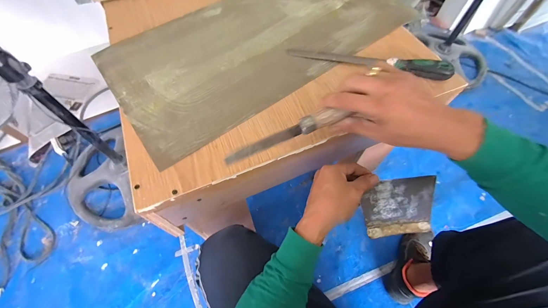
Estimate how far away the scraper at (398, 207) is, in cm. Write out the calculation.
Endpoints: (360, 205), (432, 205)
Physical size ≈ 12.8 cm
Apparent size = 432 − 360 = 72 px
Focal length ≈ 240 px
Distance = focal length × physical size / apparent size = 240 × 12.8 / 72 = 42.7 cm
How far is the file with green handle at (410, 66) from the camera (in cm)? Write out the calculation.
Endpoints: (286, 53), (453, 66)
Physical size ≈ 32.0 cm
Apparent size = √((453 − 286)² + (66 − 53)²) = 168 px
Distance = focal length × physical size / apparent size = 240 × 32.0 / 168 = 45.7 cm
